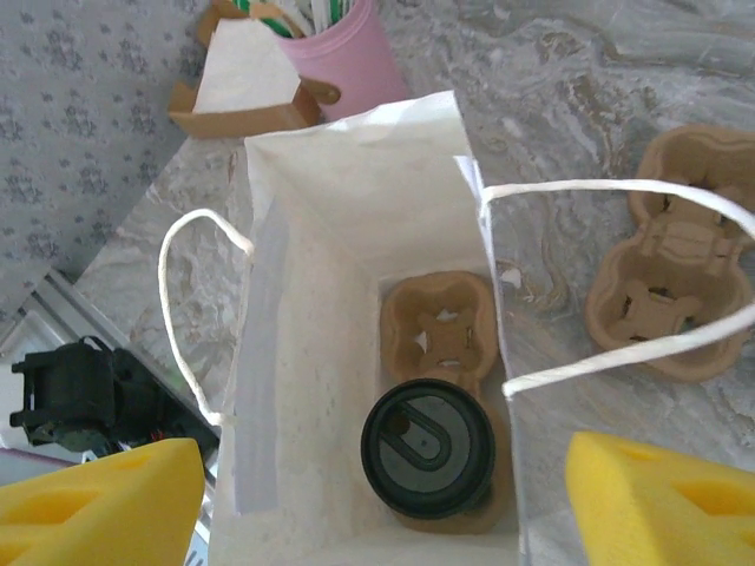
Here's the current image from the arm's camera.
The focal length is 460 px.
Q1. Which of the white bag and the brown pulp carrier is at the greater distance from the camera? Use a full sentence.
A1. Of the white bag and the brown pulp carrier, the camera is farther from the brown pulp carrier.

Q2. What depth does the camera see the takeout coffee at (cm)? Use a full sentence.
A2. From the viewpoint of this photo, the takeout coffee is 29.3 cm away.

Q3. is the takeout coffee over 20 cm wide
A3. No.

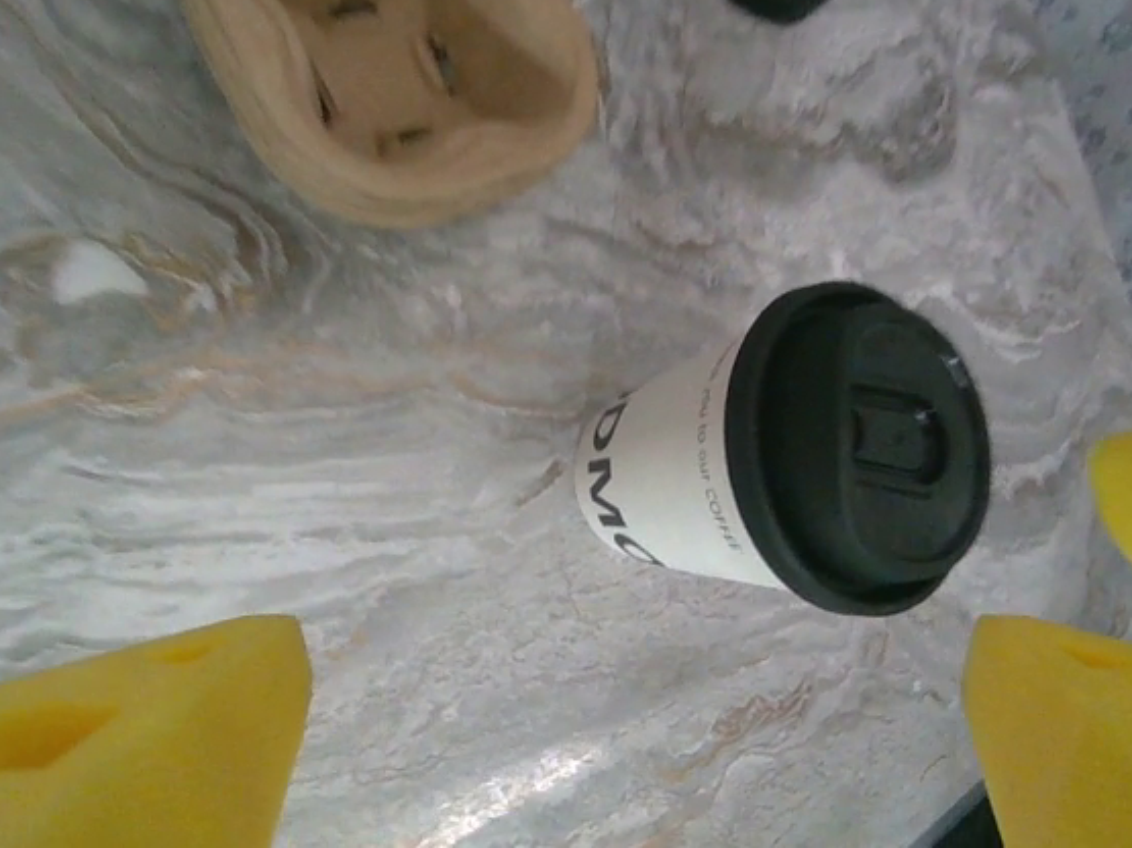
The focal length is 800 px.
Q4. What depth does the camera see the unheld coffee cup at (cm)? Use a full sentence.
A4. From the viewpoint of this photo, the unheld coffee cup is 19.0 cm away.

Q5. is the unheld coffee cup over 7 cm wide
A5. Yes.

